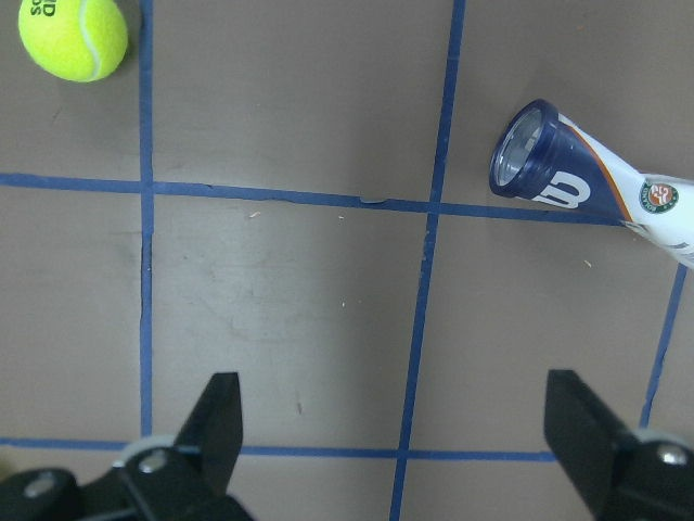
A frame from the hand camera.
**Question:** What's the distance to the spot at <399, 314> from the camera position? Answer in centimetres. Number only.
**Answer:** 45.5

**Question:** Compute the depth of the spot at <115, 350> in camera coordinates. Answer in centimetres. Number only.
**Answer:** 44.1

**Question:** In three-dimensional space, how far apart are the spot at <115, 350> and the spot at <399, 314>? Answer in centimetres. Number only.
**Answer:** 25.1

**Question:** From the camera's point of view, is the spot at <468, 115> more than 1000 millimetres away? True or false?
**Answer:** false

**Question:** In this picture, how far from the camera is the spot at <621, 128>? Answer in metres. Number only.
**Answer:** 0.432

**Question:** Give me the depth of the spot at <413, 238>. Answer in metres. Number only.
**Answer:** 0.440

